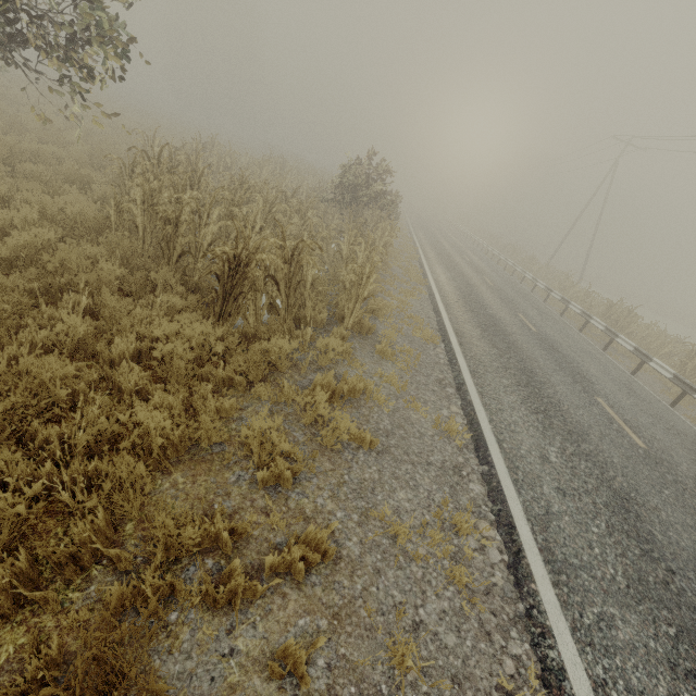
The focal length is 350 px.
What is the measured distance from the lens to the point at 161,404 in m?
3.81

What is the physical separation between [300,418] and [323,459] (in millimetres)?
695

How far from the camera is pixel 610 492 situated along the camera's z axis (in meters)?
5.13

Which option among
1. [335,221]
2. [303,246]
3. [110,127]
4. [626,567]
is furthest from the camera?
[110,127]

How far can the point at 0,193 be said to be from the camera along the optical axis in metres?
6.93

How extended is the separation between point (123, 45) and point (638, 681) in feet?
37.2

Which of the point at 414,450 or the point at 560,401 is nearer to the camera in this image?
the point at 414,450

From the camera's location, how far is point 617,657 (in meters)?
3.04

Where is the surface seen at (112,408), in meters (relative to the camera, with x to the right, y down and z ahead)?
(-2.58, 0.66, 3.81)

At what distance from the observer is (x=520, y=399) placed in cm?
690

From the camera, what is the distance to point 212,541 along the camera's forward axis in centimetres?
282

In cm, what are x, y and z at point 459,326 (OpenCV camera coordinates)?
(313, -60, 978)

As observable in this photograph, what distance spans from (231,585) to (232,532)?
0.51 metres

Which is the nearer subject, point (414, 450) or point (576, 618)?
point (576, 618)

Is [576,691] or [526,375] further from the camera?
[526,375]

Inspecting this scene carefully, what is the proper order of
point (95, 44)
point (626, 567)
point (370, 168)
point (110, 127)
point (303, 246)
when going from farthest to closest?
point (110, 127) > point (370, 168) > point (95, 44) > point (303, 246) > point (626, 567)

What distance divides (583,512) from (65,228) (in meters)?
9.82

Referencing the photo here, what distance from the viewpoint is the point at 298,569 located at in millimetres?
2770

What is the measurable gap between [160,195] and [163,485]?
5.52 m
